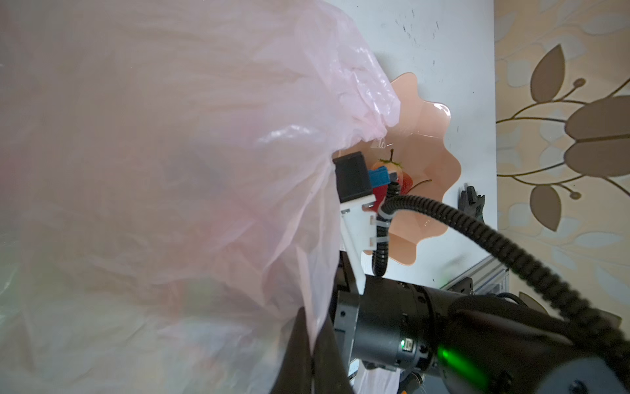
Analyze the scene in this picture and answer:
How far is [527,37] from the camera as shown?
52.2cm

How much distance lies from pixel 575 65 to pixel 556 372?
69.1 centimetres

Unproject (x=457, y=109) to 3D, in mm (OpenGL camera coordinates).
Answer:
(306, 175, -470)

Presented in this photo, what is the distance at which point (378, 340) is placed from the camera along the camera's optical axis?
13.7 centimetres

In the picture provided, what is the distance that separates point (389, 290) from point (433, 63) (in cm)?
44.4

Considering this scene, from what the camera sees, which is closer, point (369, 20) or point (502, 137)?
point (369, 20)

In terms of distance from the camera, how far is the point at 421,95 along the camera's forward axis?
0.413 metres

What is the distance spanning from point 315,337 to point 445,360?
10.7 centimetres

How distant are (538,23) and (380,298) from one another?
73.5cm

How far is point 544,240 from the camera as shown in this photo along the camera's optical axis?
1.861 ft

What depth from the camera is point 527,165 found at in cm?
56.7

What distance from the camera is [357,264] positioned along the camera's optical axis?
0.145 meters

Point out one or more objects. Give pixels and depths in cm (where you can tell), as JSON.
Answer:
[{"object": "peach plate", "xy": [429, 143], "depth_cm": 38.3}, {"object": "strawberry", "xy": [388, 164]}]

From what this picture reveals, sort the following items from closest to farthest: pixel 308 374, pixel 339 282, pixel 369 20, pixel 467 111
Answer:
pixel 308 374 < pixel 339 282 < pixel 369 20 < pixel 467 111

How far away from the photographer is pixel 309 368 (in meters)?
0.066

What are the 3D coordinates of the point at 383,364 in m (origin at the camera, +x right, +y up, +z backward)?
(0.045, -0.103, -0.144)

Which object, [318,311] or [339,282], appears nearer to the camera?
[318,311]

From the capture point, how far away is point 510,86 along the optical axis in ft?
1.849
